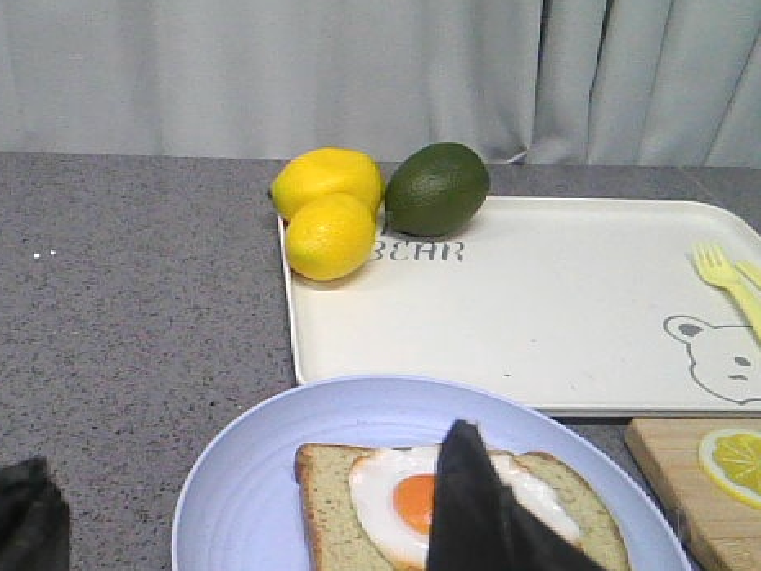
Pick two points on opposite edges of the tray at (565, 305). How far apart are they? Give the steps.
Actual size ≈ 31.2 cm
Edge pixels: (288, 301), (736, 310)
Apparent size = √((736 - 288)² + (310 - 301)²) = 448 px
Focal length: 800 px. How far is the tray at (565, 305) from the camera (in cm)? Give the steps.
Distance from the camera = focal length × actual size / apparent size = 800 × 31.2 / 448 = 55.7 cm
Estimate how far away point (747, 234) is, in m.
0.64
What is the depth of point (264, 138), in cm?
73.5
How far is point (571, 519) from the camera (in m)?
0.36
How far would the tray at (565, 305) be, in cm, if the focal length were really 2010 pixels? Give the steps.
Distance from the camera = focal length × actual size / apparent size = 2010 × 31.2 / 448 = 140.0 cm
